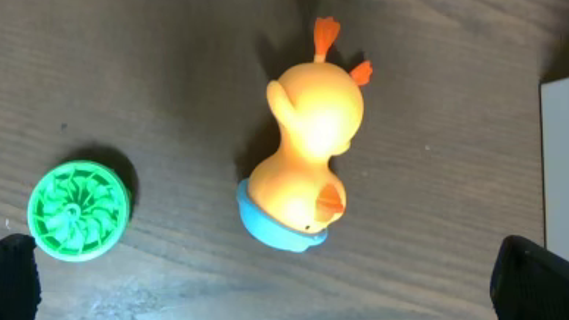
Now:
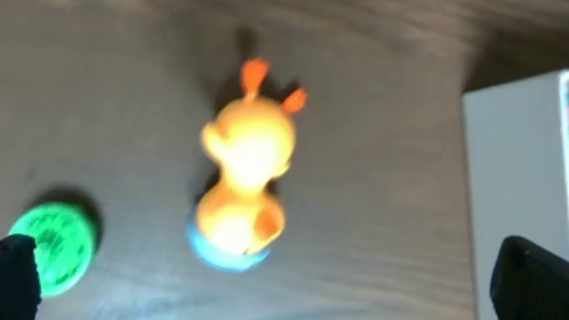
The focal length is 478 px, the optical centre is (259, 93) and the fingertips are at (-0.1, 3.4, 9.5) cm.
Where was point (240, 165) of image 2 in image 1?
[306, 133]
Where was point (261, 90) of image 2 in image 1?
[328, 56]
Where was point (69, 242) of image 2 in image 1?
[102, 205]
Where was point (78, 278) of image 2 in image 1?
[110, 244]
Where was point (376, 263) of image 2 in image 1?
[439, 262]
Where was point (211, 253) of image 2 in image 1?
[263, 229]
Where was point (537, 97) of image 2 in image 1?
out of view
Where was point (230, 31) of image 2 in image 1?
out of view
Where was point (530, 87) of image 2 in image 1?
out of view
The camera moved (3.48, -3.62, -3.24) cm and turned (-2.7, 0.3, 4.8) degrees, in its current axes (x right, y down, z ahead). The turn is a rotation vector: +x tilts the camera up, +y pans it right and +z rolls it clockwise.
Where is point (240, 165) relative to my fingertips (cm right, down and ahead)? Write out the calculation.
Same point in image 1: (306, 133)
Lens distortion: small
With the camera's turn undone = (306, 133) rotated by (2.7, -0.3, -4.8) degrees = (306, 106)
Shift in x = 306 − 240 = 66 px
Pixels from centre = 306 − 259 = 47 px
Depth = (focal length × move right − pixels from centre × move ahead) / shift = (478 × 3.48 − 47 × (-3.24)) / 66 = (1663.44 − (-152.28)) / 66 = 1815.72 / 66 = 27.5 cm
Right of the camera = (x − centre x) × depth / focal length = (240 − 259) × 27.5 / 478 = -1.1 cm
Down from the camera = (y − centre y) × depth / focal length = (165 − 93) × 27.5 / 478 = 4.1 cm
Offset = (right, down, depth) − fingertips = (-1.1, 4.1, 27.5) − (-0.1, 3.4, 9.5) = (-1.0, 0.7, 18.0) cm
Is that point where the fingertips would close? no
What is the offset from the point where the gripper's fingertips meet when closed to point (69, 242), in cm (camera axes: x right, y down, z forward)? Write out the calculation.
Same point in image 1: (102, 205)
Lens distortion: small
With the camera's turn undone = (102, 205) rotated by (2.7, -0.3, -4.8) degrees = (110, 194)
Shift in y = 194 − 242 = -48 px
Pixels from centre = 194 − 93 = 101 px
Depth = (focal length × move down − pixels from centre × move ahead) / shift = (478 × (-3.62) − 101 × (-3.24)) / (-48) = (-1730.36 − (-327.24)) / (-48) = -1403.12 / (-48) = 29.2 cm
Right of the camera = (x − centre x) × depth / focal length = (69 − 259) × 29.2 / 478 = -11.6 cm
Down from the camera = (y − centre y) × depth / focal length = (242 − 93) × 29.2 / 478 = 9.1 cm
Offset = (right, down, depth) − fingertips = (-11.6, 9.1, 29.2) − (-0.1, 3.4, 9.5) = (-11.5, 5.7, 19.7) cm
Is that point where the fingertips would close? no
